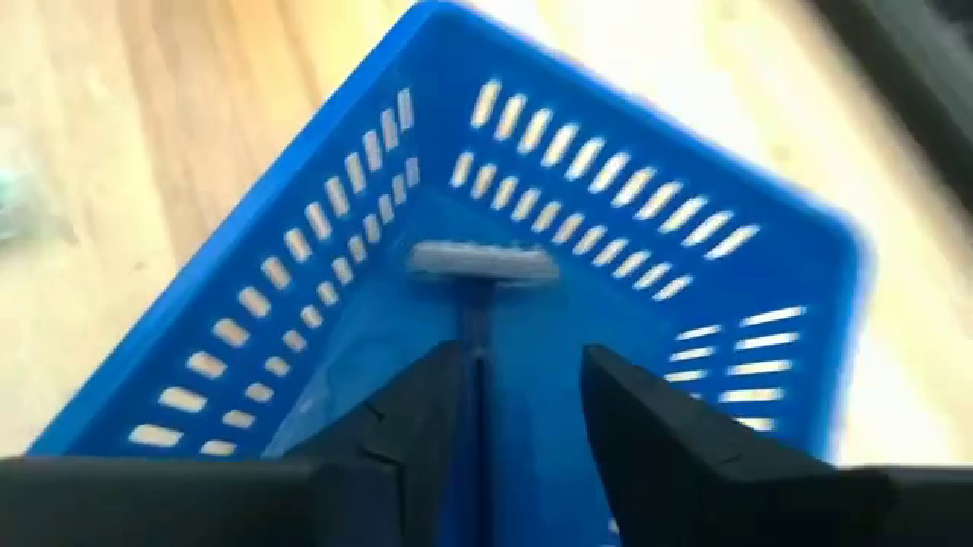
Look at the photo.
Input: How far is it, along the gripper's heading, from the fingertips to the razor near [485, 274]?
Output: 1.4 in.
